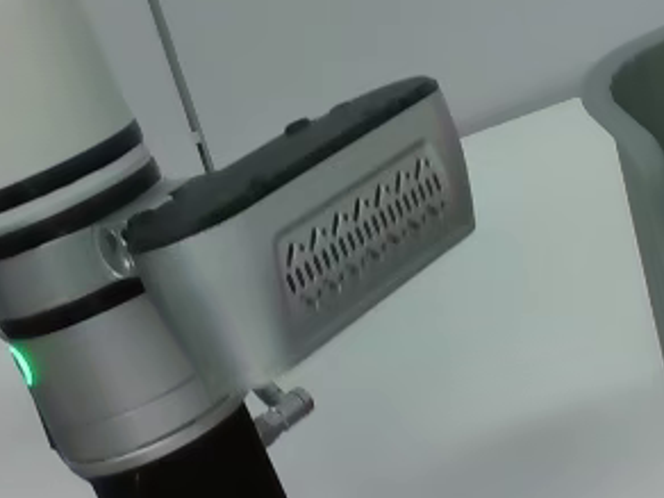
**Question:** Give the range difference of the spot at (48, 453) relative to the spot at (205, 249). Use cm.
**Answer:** 35.1 cm

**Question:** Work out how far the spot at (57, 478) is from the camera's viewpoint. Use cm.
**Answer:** 67.8 cm

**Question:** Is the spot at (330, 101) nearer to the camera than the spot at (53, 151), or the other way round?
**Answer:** The spot at (53, 151)

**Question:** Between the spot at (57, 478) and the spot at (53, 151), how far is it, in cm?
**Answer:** 33.8 cm

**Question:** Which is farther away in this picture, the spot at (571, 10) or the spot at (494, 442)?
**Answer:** The spot at (571, 10)

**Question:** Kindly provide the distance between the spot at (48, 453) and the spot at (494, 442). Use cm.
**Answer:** 23.0 cm

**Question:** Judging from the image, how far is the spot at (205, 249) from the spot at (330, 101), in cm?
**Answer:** 50.6 cm

